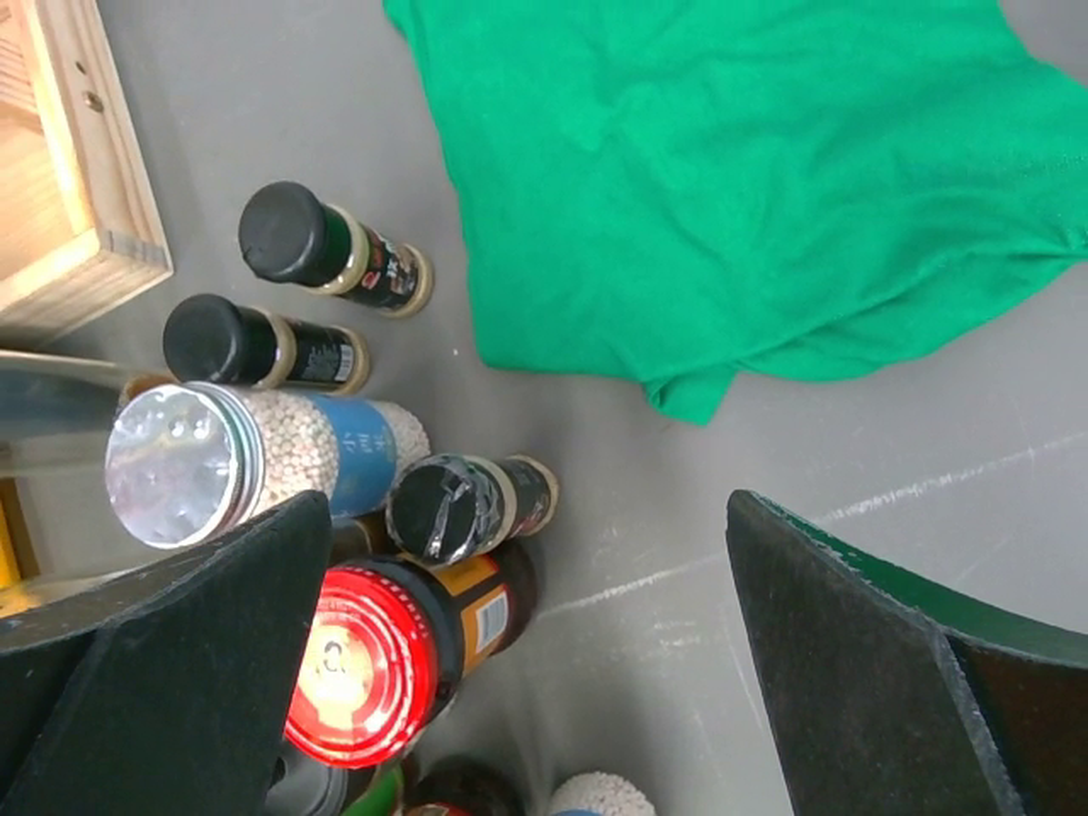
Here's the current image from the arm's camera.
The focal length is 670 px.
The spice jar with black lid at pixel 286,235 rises 0.11 m from the work surface.
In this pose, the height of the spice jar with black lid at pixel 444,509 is 0.11 m.
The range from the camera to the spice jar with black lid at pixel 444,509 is 0.24 m.
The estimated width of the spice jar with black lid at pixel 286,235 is 0.04 m.
